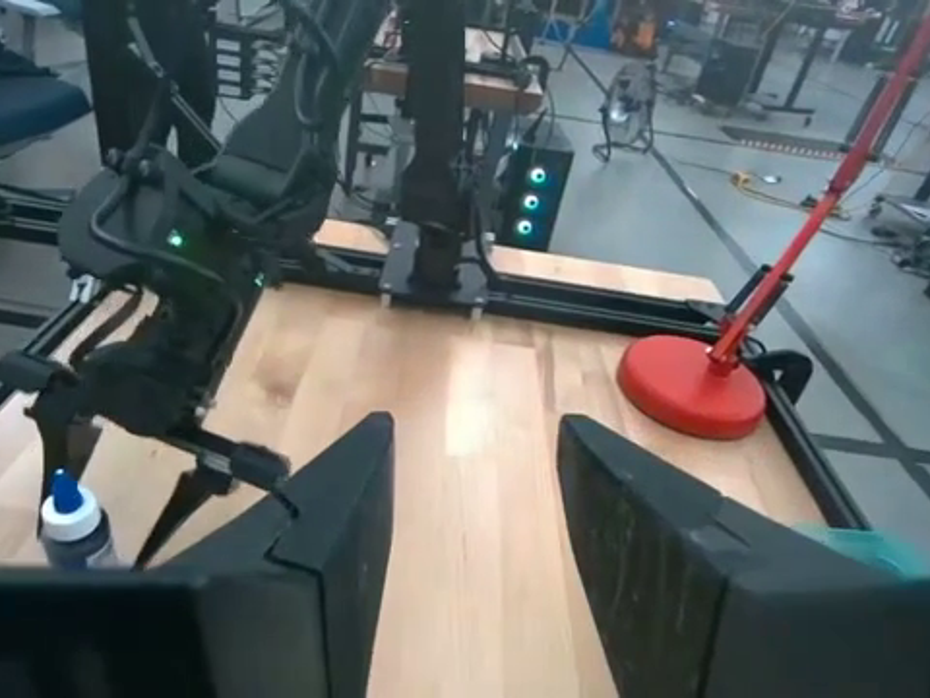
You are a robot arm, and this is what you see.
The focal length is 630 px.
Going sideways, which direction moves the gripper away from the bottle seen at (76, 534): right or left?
right
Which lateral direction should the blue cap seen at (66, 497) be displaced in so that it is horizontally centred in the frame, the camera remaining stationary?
right
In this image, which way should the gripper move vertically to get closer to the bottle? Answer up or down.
down
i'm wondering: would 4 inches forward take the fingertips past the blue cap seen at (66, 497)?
no
